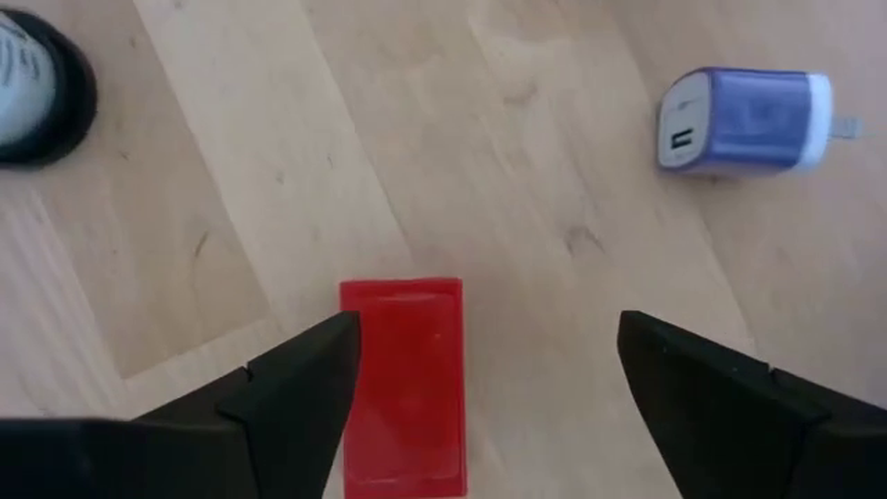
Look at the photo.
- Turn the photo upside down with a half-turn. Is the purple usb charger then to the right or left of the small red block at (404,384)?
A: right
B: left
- B
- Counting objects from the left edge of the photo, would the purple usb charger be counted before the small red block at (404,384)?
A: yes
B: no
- B
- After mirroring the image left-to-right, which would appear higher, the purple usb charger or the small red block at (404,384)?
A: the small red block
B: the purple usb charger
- B
